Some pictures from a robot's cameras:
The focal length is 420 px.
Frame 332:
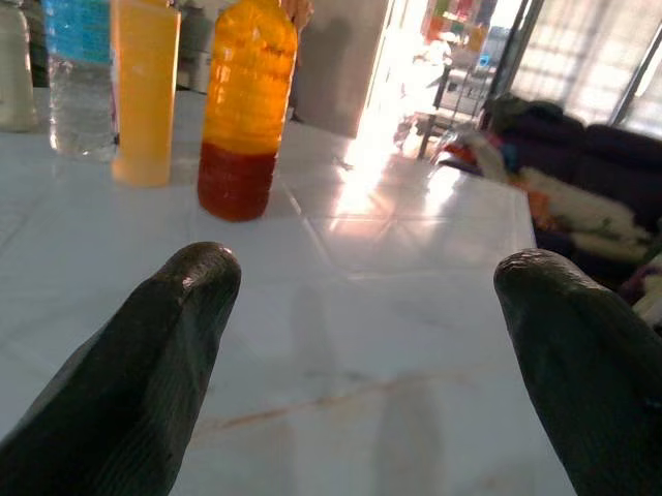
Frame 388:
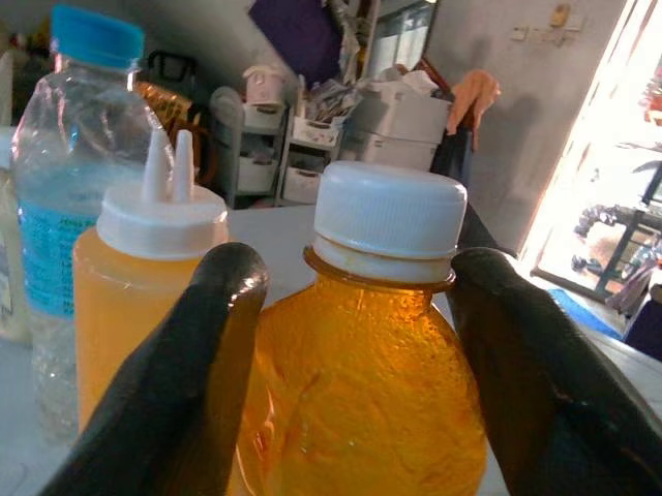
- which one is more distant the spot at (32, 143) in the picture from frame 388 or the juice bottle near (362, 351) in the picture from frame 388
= spot at (32, 143) in the picture from frame 388
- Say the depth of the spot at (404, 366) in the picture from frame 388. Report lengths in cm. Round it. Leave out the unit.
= 8
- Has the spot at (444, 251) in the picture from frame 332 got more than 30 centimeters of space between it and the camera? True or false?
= true
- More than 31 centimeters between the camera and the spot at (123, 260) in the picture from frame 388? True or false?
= false
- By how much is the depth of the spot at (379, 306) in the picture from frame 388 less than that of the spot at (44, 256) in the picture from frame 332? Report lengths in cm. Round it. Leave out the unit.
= 17
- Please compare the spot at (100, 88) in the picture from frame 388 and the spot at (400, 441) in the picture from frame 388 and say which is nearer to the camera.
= spot at (400, 441) in the picture from frame 388
